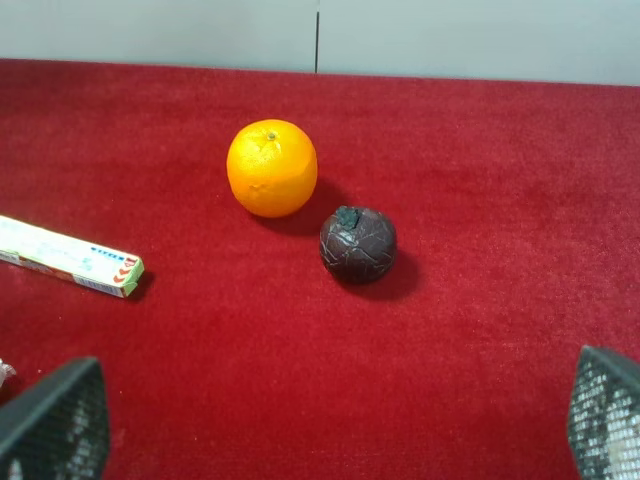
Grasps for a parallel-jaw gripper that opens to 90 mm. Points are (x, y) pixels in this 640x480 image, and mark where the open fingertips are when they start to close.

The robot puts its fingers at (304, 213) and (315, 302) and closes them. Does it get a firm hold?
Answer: No

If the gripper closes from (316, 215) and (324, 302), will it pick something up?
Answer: No

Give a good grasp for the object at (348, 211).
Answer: [[304, 247], [408, 262]]

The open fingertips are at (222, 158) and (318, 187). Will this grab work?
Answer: Yes

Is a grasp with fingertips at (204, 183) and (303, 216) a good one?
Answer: No

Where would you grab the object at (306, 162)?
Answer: [[215, 170], [327, 169]]

